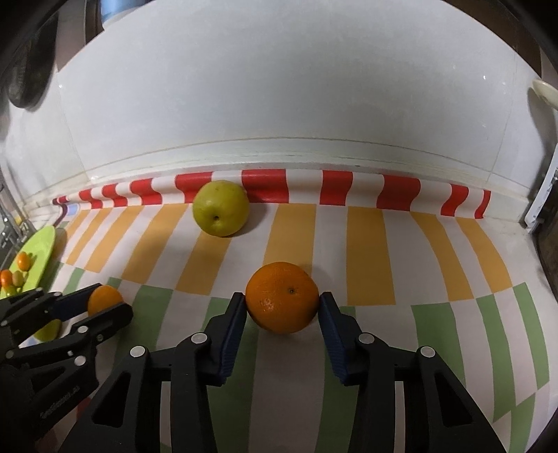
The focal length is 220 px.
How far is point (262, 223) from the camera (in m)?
0.198
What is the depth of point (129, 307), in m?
0.125
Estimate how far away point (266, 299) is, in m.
0.105
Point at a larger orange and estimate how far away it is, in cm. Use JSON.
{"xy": [281, 294], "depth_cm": 10.4}
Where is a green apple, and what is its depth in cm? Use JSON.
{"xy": [221, 205], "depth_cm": 16.1}
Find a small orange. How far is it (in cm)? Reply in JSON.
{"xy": [105, 296], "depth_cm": 11.5}
